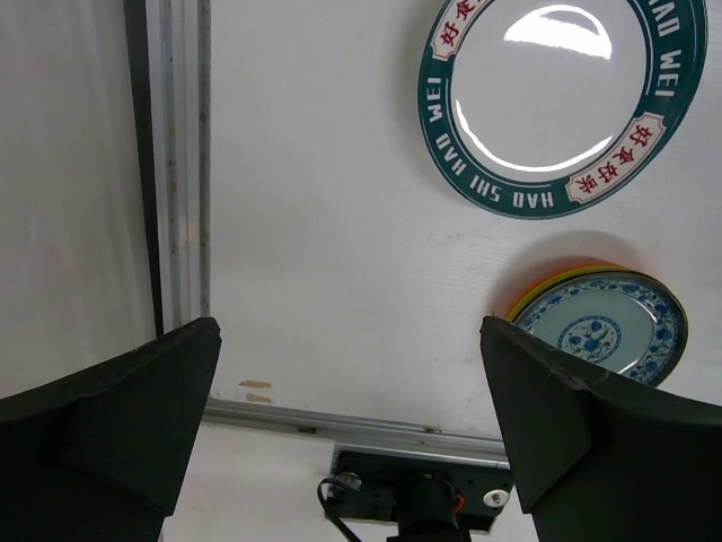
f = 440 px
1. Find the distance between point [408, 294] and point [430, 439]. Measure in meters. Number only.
0.180
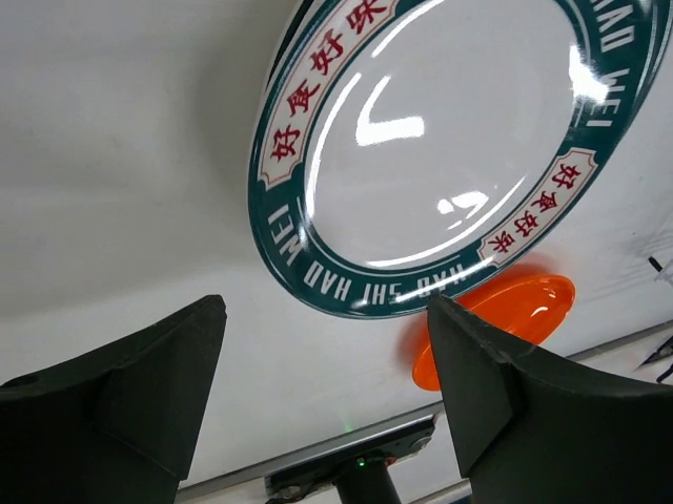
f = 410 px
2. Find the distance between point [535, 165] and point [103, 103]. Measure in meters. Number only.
0.190
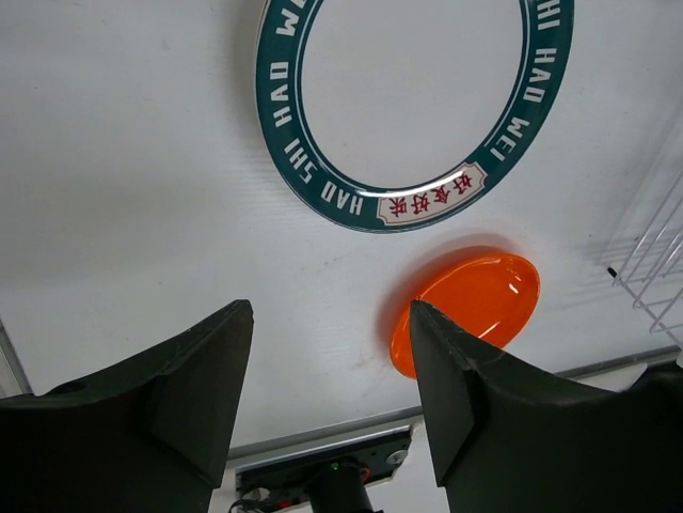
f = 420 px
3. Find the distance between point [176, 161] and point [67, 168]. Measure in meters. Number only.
0.051
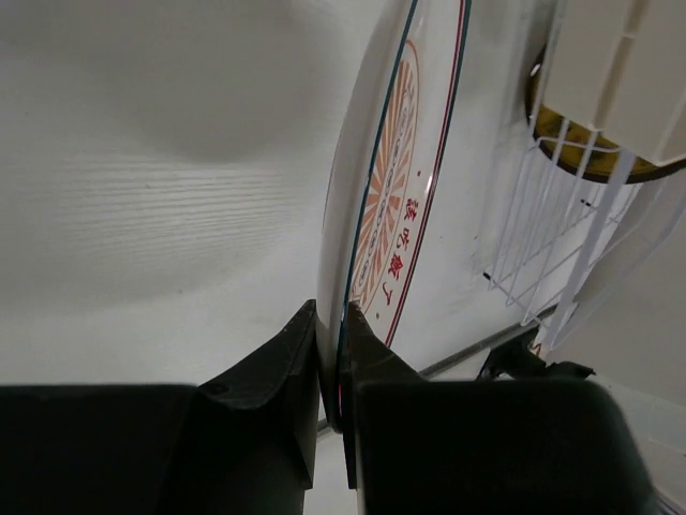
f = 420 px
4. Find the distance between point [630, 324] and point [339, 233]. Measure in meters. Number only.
1.016
